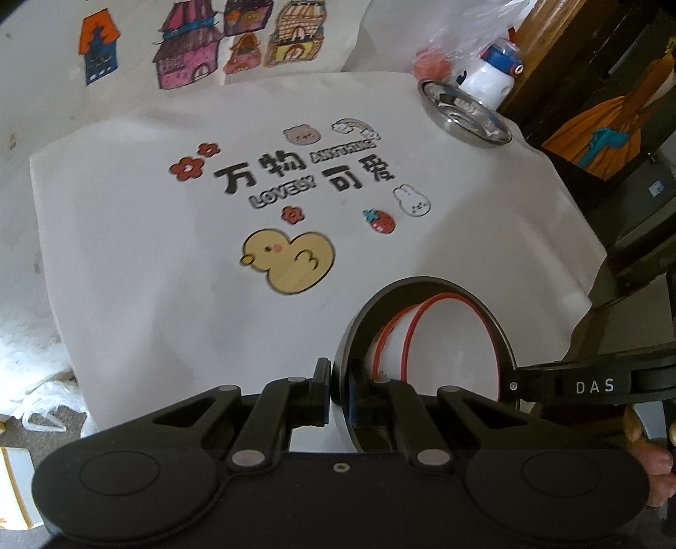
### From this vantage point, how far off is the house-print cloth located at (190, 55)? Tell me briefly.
Approximately 9.7 inches.

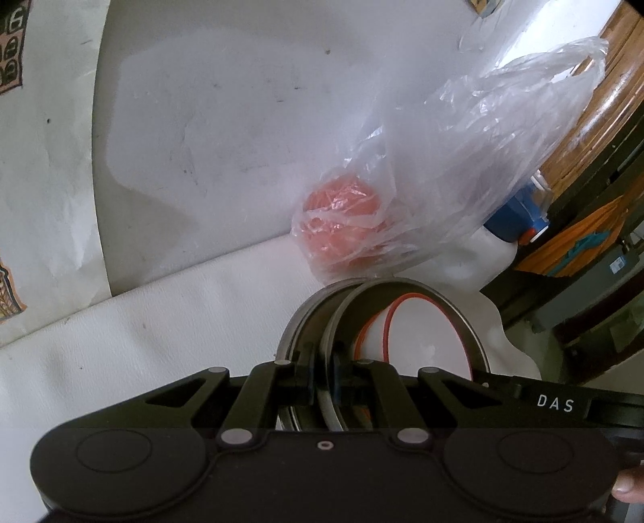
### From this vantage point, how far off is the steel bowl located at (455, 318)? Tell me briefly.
Approximately 7.4 inches.

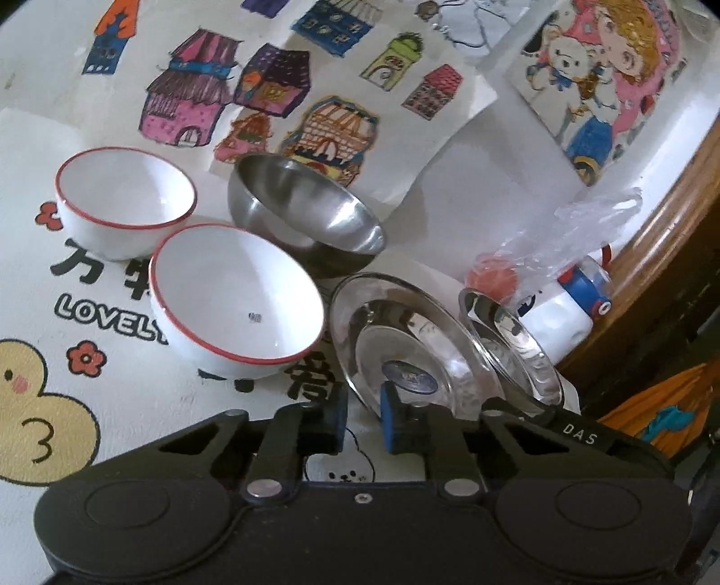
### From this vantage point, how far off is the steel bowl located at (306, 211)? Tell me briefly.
Approximately 10.1 inches.

